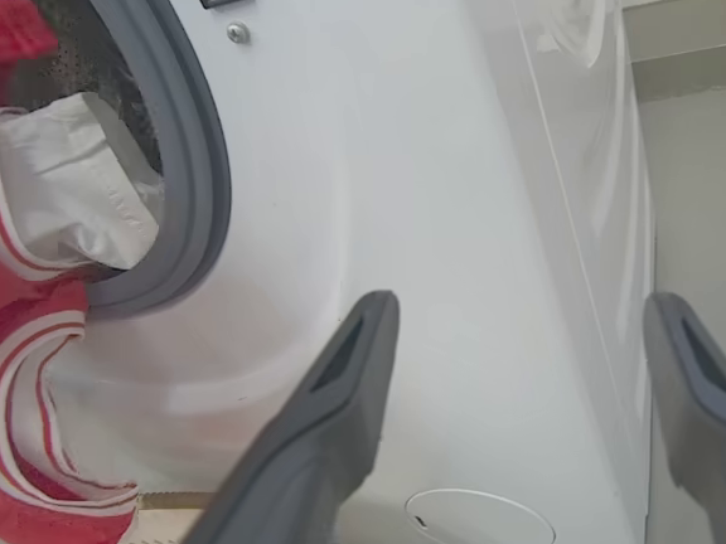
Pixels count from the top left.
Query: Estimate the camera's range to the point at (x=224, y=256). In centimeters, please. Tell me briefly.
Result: Along the camera's viewing axis, the point at (x=224, y=256) is 33.2 cm out.
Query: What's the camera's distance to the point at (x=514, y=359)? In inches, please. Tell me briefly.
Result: The point at (x=514, y=359) has a depth from the camera of 11.0 in.
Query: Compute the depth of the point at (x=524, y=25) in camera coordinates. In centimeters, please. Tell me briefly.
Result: Seen from the camera, the point at (x=524, y=25) lies at a depth of 21.9 cm.
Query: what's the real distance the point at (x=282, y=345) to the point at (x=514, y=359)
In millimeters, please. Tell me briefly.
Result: distance from the point at (x=282, y=345) to the point at (x=514, y=359) is roughly 134 mm
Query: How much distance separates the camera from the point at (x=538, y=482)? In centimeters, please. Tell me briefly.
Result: The point at (x=538, y=482) is at a depth of 35.2 cm.
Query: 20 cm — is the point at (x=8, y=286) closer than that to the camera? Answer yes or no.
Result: no
